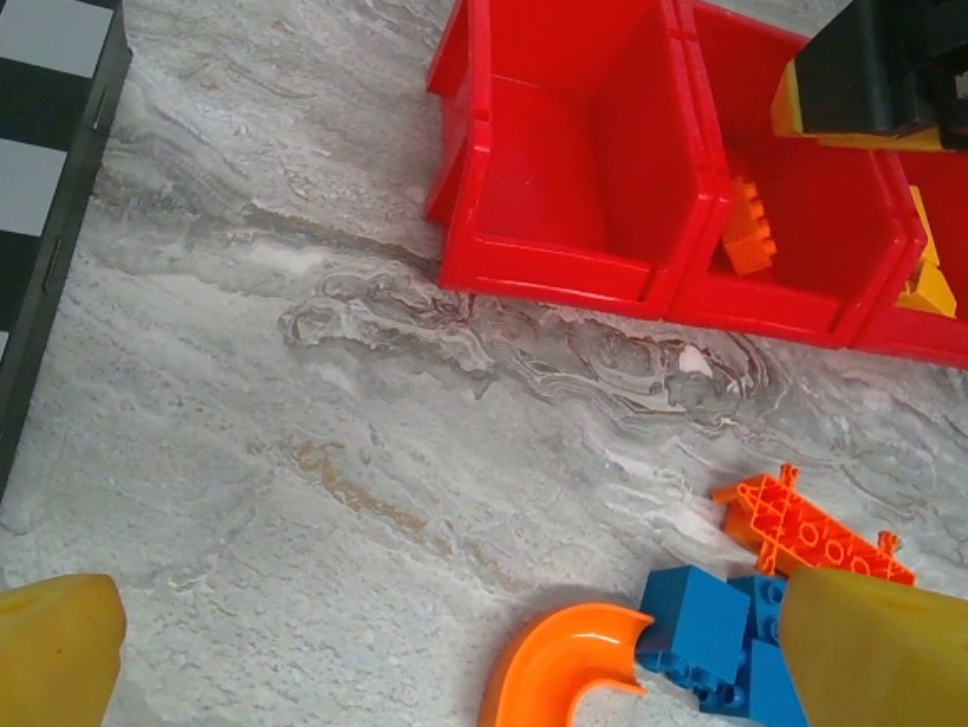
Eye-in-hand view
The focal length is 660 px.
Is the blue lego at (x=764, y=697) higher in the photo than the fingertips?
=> No.
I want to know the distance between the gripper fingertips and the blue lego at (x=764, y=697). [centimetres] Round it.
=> Close to 24 centimeters.
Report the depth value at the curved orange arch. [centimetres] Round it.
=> 28 centimeters or so.
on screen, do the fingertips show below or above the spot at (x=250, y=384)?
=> In the 2D image, the fingertips are below the spot at (x=250, y=384).
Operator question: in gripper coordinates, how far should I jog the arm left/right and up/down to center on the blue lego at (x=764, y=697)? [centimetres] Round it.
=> Go 13 centimeters to the right and 17 centimeters down.
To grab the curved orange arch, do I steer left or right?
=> right
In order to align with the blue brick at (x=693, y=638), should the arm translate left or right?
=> Looks like right.
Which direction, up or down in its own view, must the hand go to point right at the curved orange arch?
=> Down, toward the curved orange arch.
